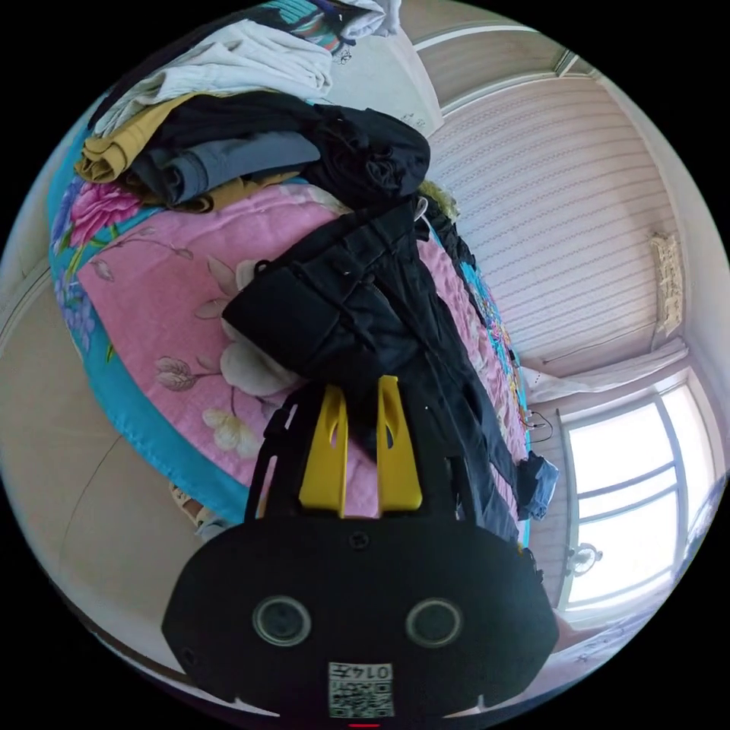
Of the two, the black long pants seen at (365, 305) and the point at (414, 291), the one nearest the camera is the black long pants seen at (365, 305).
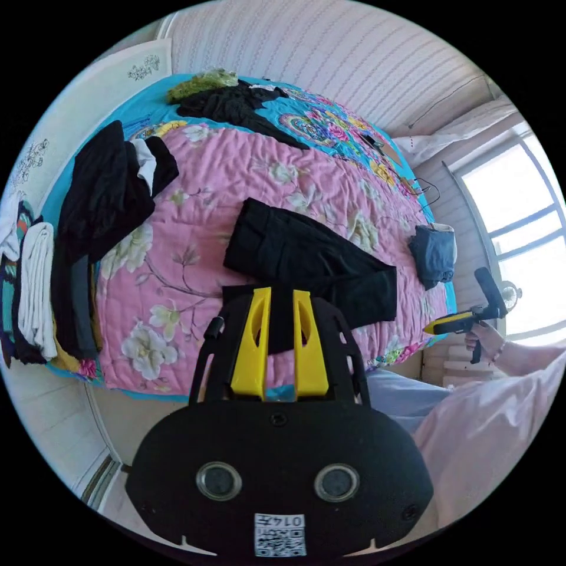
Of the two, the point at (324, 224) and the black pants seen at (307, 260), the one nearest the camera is the black pants seen at (307, 260).
